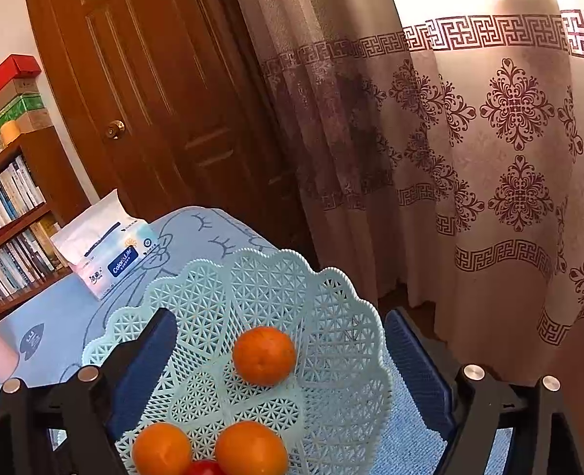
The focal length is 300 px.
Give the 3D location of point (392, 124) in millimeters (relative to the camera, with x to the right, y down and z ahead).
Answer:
(251, -277, 678)

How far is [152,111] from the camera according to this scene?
97.0 cm

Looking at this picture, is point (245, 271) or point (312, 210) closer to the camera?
point (245, 271)

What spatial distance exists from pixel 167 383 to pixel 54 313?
29.5 centimetres

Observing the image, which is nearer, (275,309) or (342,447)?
(342,447)

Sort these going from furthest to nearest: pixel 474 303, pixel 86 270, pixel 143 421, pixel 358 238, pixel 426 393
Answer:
1. pixel 358 238
2. pixel 474 303
3. pixel 86 270
4. pixel 143 421
5. pixel 426 393

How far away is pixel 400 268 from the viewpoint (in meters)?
1.00

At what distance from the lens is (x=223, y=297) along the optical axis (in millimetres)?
235

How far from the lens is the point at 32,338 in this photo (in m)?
0.30

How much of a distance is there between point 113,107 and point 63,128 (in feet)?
0.79

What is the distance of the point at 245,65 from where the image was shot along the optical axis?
98.6cm

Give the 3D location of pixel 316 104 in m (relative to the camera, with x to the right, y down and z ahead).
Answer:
(0.065, -0.333, 0.705)

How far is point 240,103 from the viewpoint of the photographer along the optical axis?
1.05m

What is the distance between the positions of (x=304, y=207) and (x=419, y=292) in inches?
19.76

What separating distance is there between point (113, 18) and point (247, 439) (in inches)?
50.59

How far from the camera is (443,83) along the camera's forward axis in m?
0.37

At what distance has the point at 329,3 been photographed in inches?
22.12
